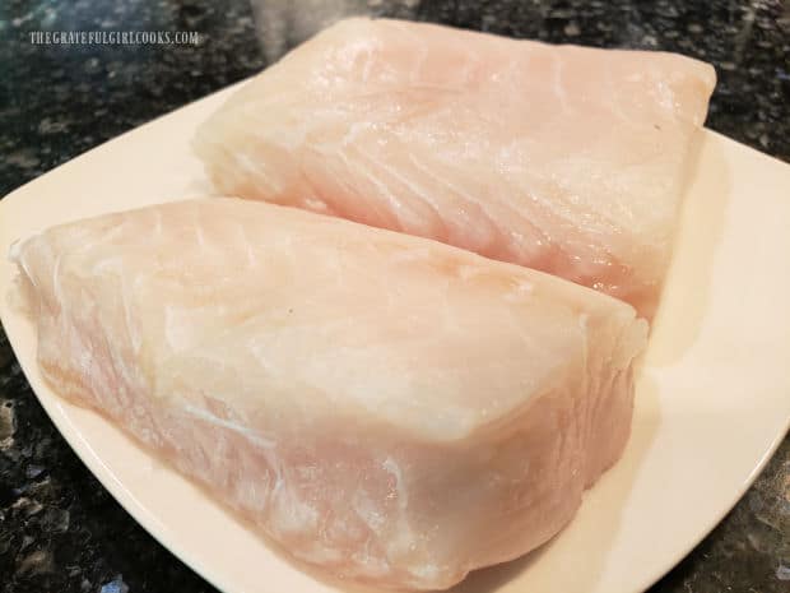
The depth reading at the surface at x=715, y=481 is twenty-one centimetres.
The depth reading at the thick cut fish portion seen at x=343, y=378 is twenty centimetres.
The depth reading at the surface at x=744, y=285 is twenty-five centimetres.
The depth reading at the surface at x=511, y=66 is twenty-eight centimetres.
